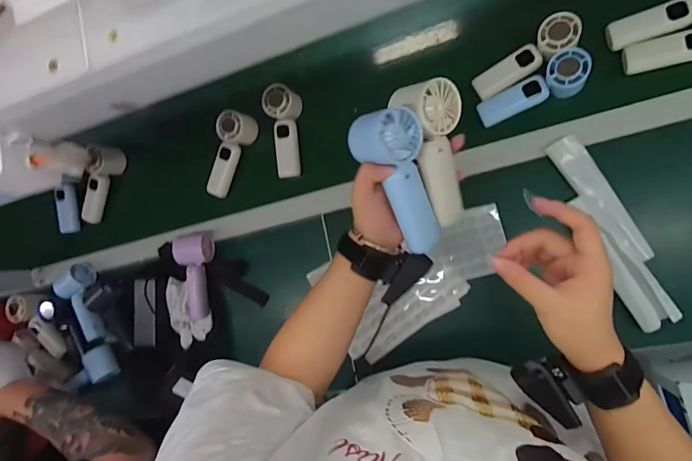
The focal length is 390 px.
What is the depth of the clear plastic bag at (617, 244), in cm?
54.7
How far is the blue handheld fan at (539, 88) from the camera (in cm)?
58.0
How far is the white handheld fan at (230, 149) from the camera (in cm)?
69.9
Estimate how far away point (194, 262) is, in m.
0.694
